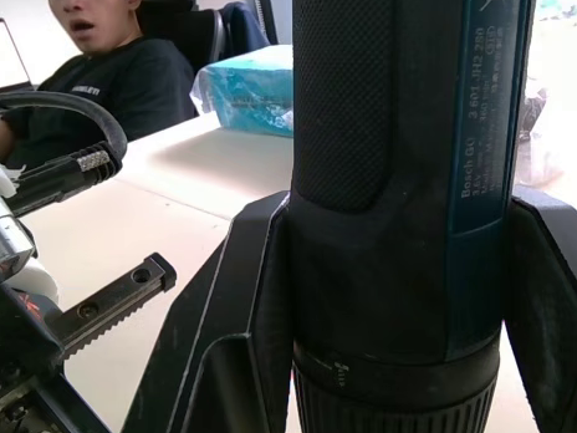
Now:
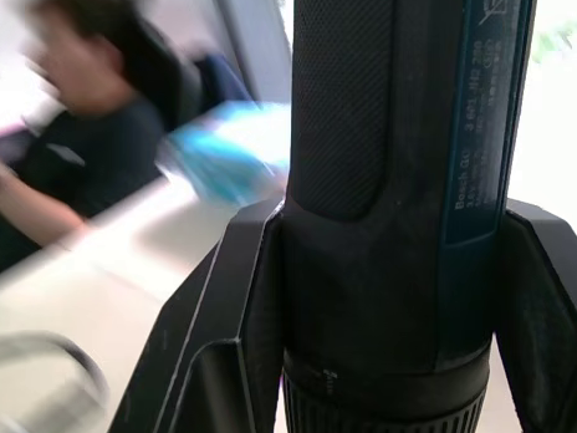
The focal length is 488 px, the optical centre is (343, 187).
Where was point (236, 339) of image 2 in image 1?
on the gripper
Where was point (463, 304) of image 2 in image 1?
on the gripper
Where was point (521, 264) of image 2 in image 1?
on the gripper
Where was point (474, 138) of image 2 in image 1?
on the gripper
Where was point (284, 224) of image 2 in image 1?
on the gripper
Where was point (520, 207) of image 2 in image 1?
on the gripper
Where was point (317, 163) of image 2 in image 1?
on the gripper
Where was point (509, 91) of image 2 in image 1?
on the gripper
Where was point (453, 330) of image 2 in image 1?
on the gripper
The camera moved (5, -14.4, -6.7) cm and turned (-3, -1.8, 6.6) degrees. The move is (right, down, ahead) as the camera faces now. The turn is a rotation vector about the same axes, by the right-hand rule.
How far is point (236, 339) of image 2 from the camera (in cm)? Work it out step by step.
Match in image 1: it moves with the camera, so can't triangulate
Depth by eye ≈ 5.9 cm
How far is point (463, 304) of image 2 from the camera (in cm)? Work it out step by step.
Match in image 1: it moves with the camera, so can't triangulate
Depth by eye ≈ 7.4 cm
